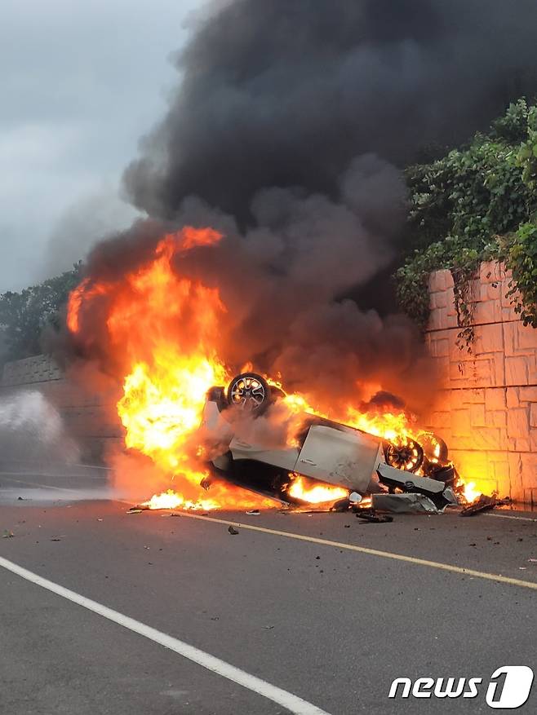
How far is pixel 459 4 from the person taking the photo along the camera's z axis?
58.2 feet

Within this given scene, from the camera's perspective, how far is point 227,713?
432 cm

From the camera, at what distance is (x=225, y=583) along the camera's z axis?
7672 millimetres

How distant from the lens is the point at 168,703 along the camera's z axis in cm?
451

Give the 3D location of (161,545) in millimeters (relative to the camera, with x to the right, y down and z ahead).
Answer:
(-1167, 2056, 9828)

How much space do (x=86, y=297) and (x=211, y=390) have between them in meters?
3.54

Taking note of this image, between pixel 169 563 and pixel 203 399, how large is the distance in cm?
573

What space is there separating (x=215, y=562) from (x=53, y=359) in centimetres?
1019

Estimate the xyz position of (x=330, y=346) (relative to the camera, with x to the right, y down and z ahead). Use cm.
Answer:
(103, -17, 1478)

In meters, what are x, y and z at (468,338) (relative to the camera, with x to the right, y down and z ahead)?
(3.25, -0.30, 14.57)

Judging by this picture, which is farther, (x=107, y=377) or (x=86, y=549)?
(x=107, y=377)

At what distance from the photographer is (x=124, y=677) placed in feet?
16.3

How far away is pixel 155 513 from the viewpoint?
1298 centimetres

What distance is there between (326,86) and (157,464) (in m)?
7.85

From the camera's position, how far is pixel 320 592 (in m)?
7.23

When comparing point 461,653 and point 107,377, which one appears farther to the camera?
point 107,377

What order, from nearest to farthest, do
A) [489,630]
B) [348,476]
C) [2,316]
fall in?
[489,630], [348,476], [2,316]

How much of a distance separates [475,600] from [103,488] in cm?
1322

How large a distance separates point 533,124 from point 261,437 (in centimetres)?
674

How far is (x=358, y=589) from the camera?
7.27 m

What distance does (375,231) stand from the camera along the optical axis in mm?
16391

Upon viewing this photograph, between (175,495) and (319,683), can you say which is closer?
(319,683)

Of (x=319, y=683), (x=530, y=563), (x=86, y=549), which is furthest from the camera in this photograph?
(x=86, y=549)
